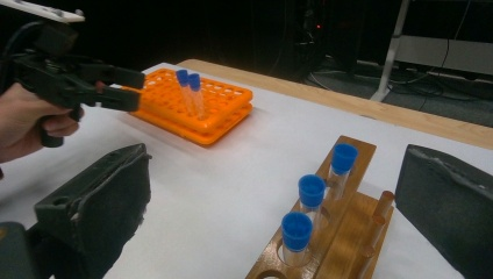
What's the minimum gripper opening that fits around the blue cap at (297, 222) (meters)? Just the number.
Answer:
0.015
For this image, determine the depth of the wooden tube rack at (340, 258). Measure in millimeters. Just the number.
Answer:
226
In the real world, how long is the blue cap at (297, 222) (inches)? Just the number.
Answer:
0.8
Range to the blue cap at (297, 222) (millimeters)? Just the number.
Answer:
139
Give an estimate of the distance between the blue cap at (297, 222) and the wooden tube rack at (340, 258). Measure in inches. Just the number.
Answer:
4.8
